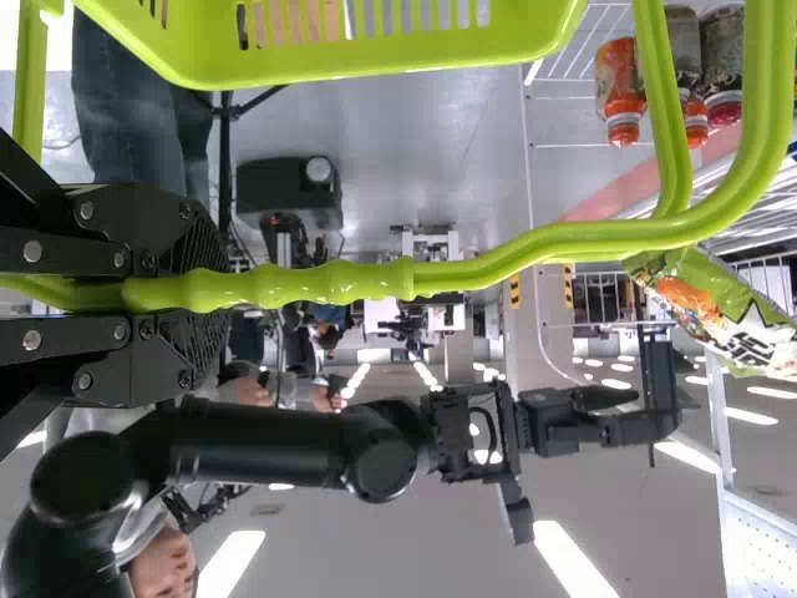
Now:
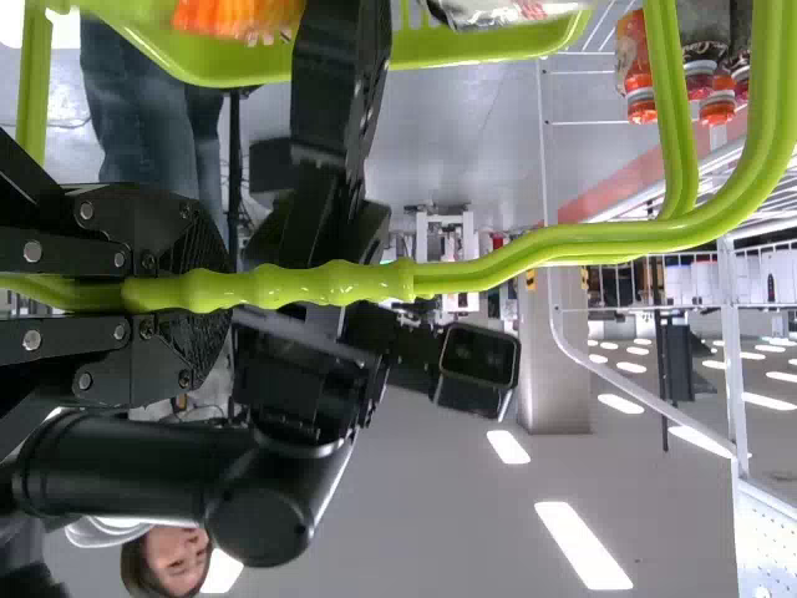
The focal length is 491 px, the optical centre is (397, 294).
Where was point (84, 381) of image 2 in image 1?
on the gripper
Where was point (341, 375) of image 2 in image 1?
moved
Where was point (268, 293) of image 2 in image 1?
moved
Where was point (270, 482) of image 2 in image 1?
moved
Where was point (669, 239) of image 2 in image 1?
moved
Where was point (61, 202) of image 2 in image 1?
on the gripper
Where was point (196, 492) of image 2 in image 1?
moved
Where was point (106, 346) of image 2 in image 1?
on the gripper
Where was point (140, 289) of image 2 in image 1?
on the gripper
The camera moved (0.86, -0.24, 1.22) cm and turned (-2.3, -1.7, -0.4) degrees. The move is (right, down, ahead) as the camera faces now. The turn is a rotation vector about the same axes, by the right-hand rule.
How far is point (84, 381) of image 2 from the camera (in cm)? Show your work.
Match in image 1: it moves with the camera, so can't triangulate
Depth ≈ 13.6 cm
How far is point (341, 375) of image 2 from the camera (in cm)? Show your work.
Match in image 1: it moved, so can't triangulate
Depth ≈ 28.6 cm
